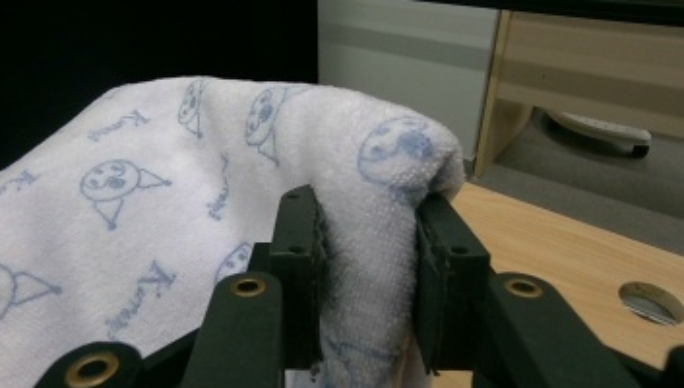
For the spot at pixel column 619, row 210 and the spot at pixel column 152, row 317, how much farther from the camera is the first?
50.0 inches.
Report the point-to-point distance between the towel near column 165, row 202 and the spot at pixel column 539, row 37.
53.8 inches.
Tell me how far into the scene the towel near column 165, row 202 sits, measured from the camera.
5.6 inches.
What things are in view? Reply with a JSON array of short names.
["white cloth with blue print", "black gripper fingers", "wooden tabletop with a round hole", "wooden furniture panel", "grey floor"]
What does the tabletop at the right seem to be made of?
It seems to be made of light wood or a wood-look laminate.
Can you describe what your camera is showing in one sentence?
A white cloth with blue cartoon faces and lettering is held between two black gripper fingers, with a light wooden surface and a grey floor behind it.
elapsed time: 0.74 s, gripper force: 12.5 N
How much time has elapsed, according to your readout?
The elapsed time is 0.74 s.
